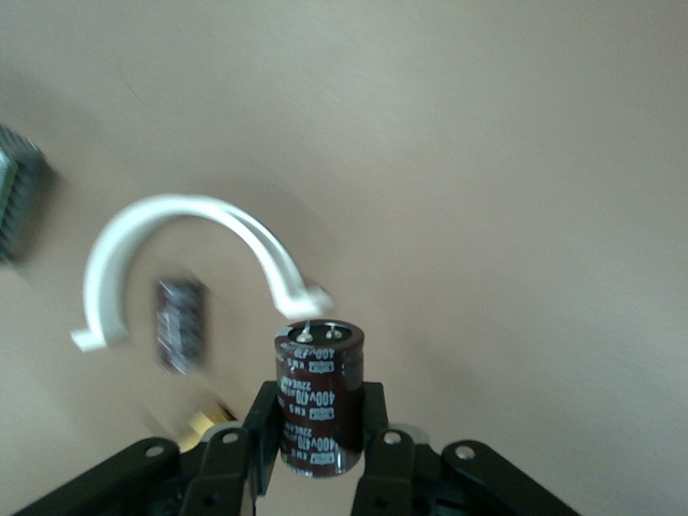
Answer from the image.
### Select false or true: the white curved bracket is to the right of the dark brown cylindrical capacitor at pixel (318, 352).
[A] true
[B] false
[B]

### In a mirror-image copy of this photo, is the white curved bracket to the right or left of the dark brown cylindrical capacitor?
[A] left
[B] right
[B]

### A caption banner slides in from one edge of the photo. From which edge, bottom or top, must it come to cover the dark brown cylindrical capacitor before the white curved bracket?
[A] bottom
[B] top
[A]

